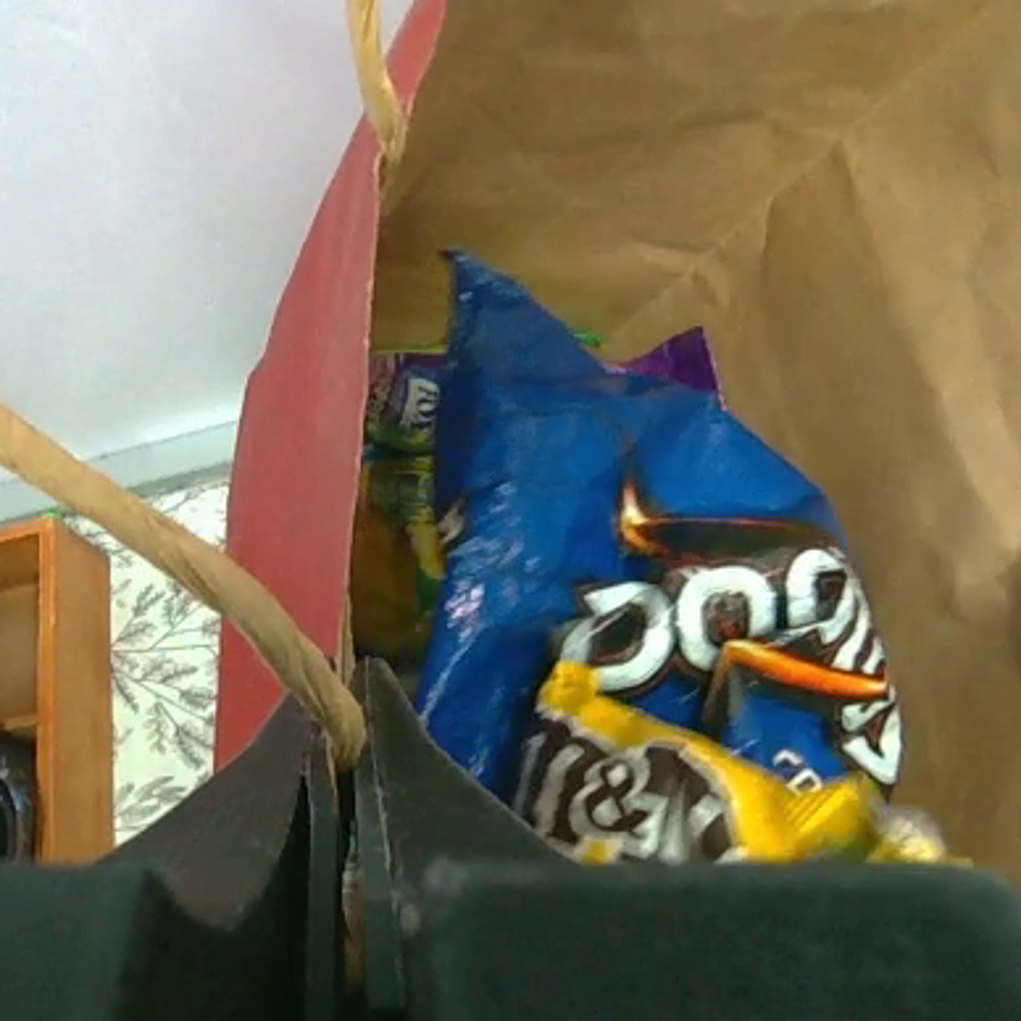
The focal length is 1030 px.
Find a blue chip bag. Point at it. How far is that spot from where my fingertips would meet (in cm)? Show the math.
Where the fingertips would meet: at (342, 679), depth ~ 14.9 cm
Blue chip bag: at (622, 524), depth ~ 23.1 cm
Forward = object depth - fingertip depth = 23.1 - 14.9 = 8.2 cm
Right of the fingertips ~ 6.1 cm
Down from the fingertips ~ -2.5 cm
Total distance = sqrt(forward**2 + right**2 + down**2) = sqrt(8.2**2 + 6.1**2 + (-2.5)**2) = 10.5 cm
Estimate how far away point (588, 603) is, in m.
0.22
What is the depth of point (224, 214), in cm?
36.9
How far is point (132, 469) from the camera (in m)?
0.49
